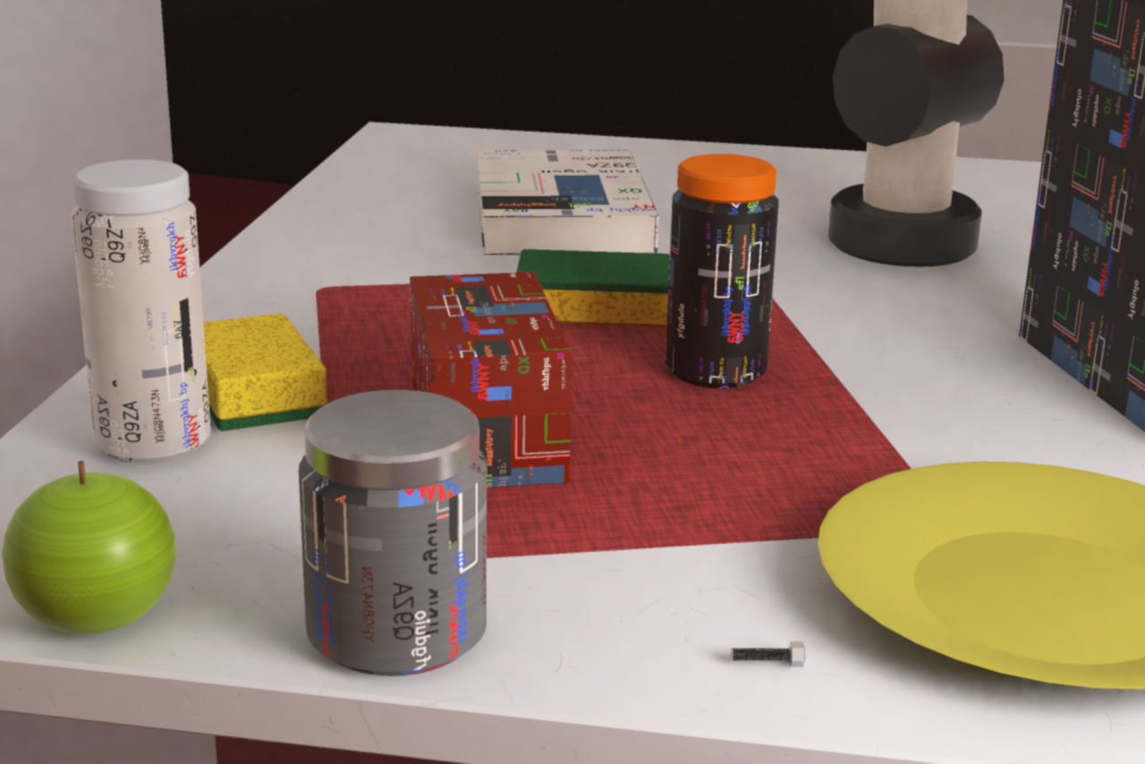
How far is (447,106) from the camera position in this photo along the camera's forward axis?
4330 mm

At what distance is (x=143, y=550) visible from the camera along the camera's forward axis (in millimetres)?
706

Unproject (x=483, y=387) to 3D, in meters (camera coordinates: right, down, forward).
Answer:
(-0.045, 0.003, 0.845)

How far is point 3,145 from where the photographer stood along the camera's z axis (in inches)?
51.69

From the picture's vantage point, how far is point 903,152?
121.1cm

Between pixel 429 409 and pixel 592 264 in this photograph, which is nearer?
pixel 429 409

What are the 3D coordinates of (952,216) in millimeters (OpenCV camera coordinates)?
(278, -121, 1221)

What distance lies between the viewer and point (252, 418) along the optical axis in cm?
93.1

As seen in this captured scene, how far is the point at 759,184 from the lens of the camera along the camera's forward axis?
0.95m

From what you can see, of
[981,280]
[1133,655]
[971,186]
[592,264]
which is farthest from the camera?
[971,186]

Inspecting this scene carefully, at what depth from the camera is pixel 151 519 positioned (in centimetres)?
71.5

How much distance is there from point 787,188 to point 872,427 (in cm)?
49.7

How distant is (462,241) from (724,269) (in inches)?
13.39

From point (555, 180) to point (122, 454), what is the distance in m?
0.52

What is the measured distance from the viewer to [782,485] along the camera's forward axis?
34.56 inches

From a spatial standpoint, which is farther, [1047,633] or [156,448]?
[156,448]

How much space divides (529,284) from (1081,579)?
34.0 cm
